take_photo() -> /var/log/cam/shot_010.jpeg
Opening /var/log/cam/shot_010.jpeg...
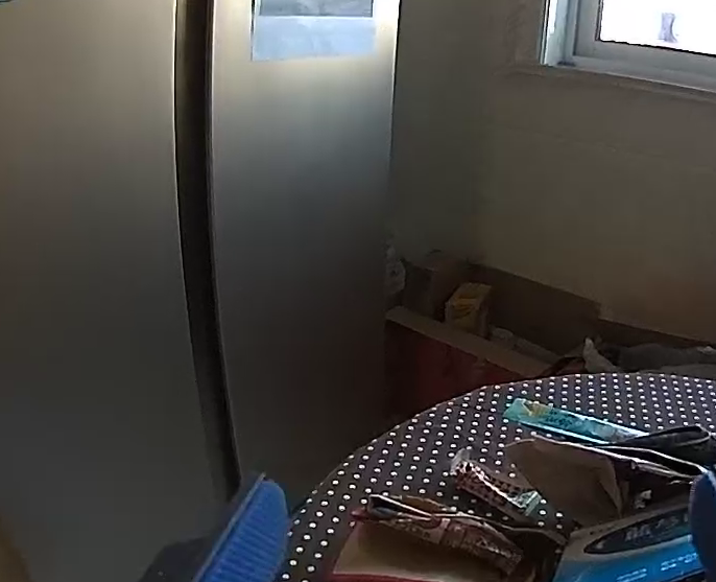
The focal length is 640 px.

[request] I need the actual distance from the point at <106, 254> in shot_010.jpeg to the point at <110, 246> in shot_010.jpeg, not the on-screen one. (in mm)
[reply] 13 mm
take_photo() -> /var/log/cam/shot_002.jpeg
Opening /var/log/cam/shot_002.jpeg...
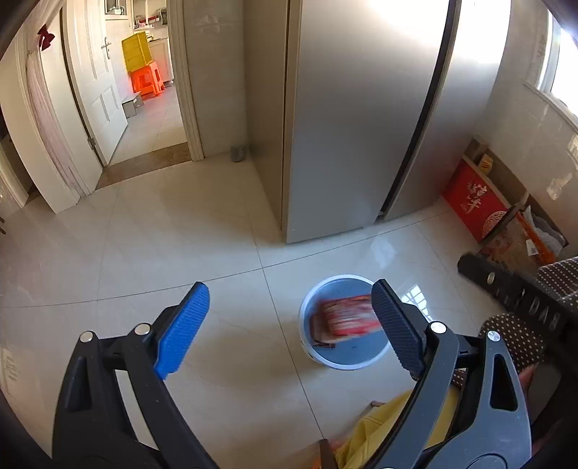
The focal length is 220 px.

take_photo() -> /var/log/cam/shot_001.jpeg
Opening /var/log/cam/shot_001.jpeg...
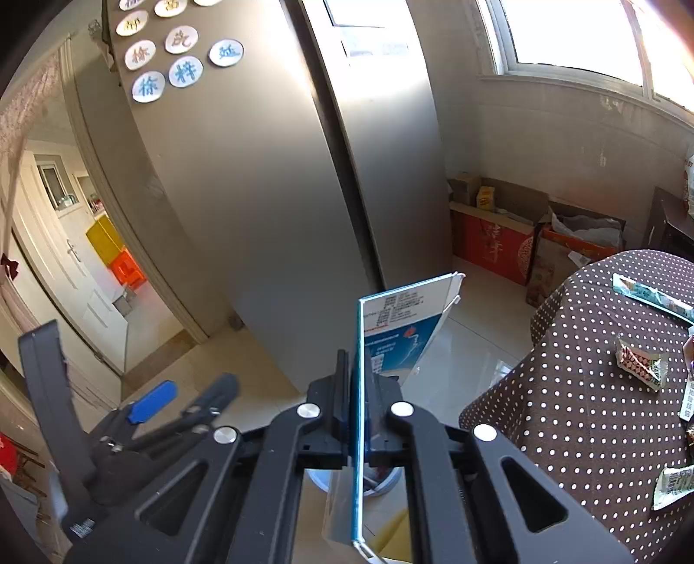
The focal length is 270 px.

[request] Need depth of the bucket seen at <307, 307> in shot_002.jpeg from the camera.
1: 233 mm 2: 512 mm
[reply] 2
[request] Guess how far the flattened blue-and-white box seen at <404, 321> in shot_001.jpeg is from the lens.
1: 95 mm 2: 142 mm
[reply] 2
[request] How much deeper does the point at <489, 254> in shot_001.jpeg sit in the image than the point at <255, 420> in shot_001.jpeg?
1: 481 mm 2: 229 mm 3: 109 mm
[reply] 2
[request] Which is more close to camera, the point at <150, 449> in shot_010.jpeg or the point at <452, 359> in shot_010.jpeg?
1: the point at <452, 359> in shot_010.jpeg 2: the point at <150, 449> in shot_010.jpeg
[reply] 2
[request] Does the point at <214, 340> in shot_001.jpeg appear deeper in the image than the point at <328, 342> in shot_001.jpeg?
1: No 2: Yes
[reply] 2
